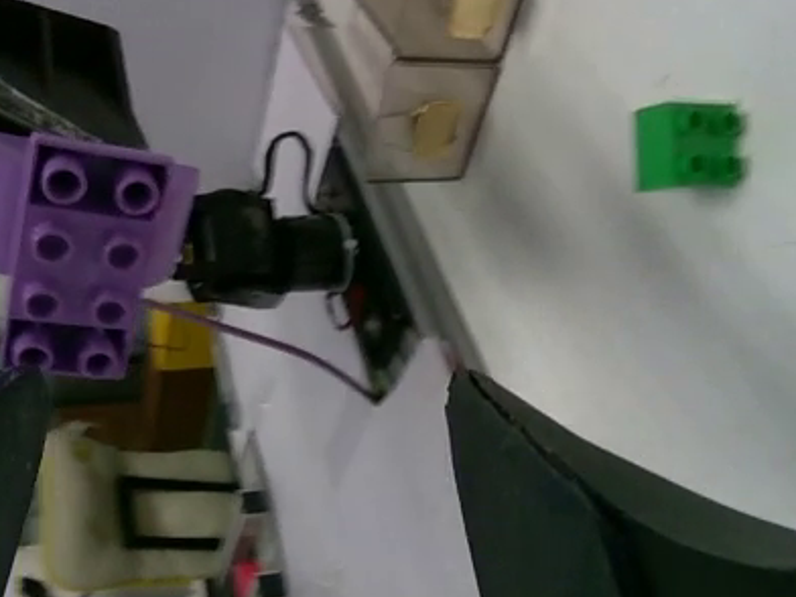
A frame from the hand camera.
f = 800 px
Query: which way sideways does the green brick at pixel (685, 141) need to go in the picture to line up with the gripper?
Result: Left.
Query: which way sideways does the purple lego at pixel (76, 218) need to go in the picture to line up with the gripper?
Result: Right.
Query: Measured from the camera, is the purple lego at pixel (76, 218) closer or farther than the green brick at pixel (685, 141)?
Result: Closer.
